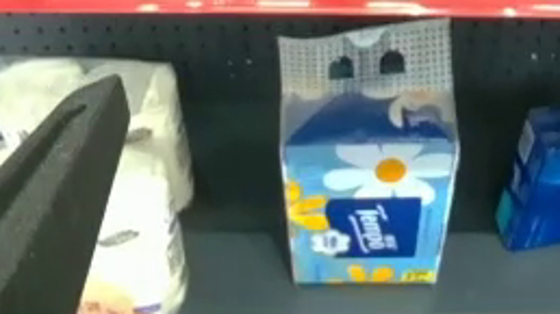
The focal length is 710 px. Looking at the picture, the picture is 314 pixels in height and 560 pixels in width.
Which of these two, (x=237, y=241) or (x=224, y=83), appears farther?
(x=224, y=83)

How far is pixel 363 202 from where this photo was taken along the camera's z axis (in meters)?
0.58

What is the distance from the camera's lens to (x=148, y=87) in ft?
2.07

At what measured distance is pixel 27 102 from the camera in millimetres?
632

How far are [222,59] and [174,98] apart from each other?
15.2 centimetres

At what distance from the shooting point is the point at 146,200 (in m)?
0.57

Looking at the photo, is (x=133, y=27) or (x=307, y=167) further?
(x=133, y=27)

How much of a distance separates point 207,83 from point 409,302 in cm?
33.5

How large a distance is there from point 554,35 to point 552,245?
228mm

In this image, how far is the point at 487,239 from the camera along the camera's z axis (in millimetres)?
702

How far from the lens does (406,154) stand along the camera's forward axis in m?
0.53

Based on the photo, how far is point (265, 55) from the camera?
2.572ft

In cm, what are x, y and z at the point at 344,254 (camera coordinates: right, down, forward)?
(5.8, 8.7, 63.7)

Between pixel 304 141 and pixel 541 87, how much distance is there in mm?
397

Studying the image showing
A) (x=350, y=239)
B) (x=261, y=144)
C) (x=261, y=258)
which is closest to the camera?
(x=350, y=239)

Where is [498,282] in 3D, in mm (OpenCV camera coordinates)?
(209, 121, 672)

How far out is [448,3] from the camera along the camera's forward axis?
0.34 m

